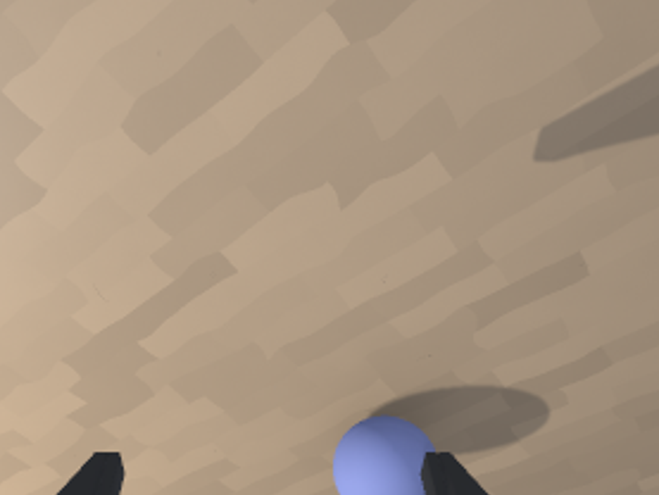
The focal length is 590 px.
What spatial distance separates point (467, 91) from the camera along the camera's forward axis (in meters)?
0.17

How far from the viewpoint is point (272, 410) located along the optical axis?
0.22 metres

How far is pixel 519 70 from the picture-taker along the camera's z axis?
0.536ft

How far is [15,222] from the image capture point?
171 mm

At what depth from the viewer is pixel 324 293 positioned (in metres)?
0.20

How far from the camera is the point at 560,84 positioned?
6.55 inches

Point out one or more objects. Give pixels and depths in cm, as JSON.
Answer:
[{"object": "ball", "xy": [381, 470], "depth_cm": 19.9}]
